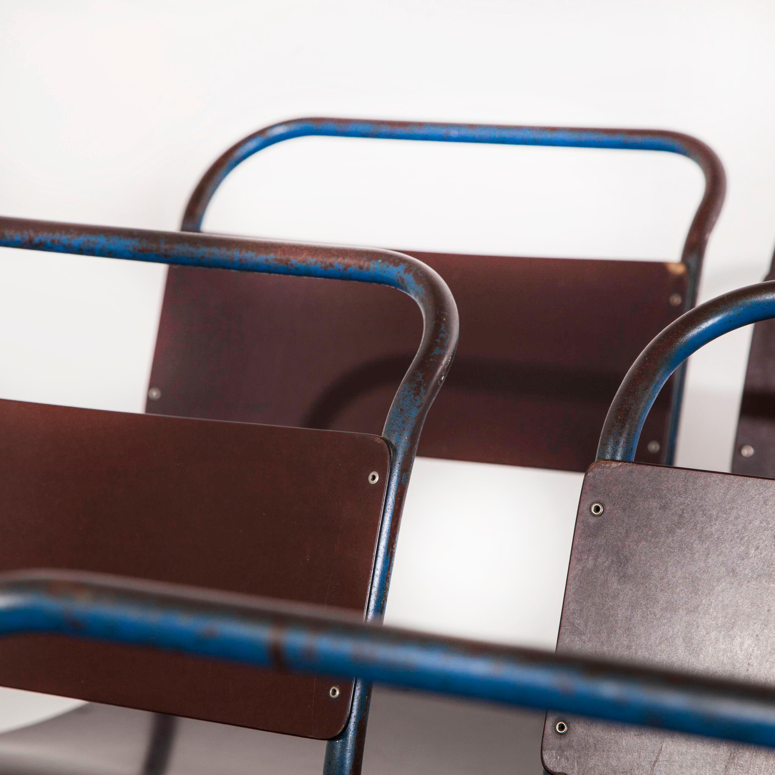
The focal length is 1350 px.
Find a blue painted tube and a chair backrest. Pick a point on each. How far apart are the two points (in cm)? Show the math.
Blue painted tube: pixel (487, 137), depth ≈ 101.0 cm
Chair backrest: pixel (371, 339), depth ≈ 98.9 cm
Gap in the image plane ≈ 17.5 cm
Depth gap = 101.0 - 98.9 = 2.1 cm
Total distance = sqrt(gap in the image plane^2 + depth gap^2) = sqrt(17.5^2 + 2.1^2) = 17.6 cm
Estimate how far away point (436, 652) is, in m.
0.51
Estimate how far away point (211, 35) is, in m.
1.23
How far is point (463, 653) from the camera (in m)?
0.51
